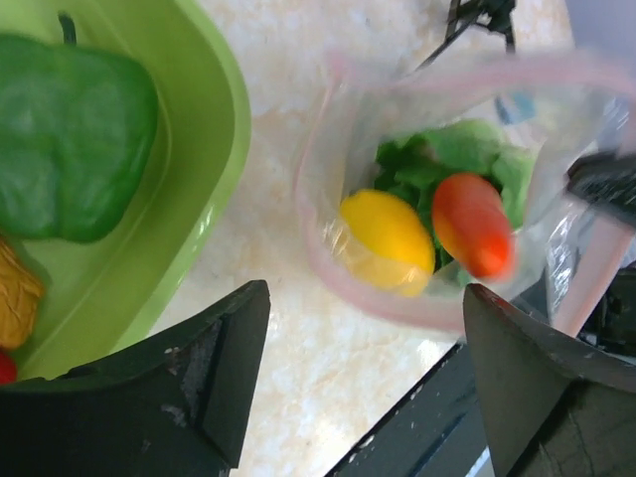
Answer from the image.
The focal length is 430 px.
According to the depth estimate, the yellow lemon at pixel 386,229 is 261 mm from the camera.
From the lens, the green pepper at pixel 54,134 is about 183 mm away.
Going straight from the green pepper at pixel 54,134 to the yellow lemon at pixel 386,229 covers 171 mm.
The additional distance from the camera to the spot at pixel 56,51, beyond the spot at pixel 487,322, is 65 mm.
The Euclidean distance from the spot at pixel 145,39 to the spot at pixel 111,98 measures 52 mm.
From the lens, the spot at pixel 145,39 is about 220 mm away.
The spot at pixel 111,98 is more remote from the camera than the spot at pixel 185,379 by 101 mm.
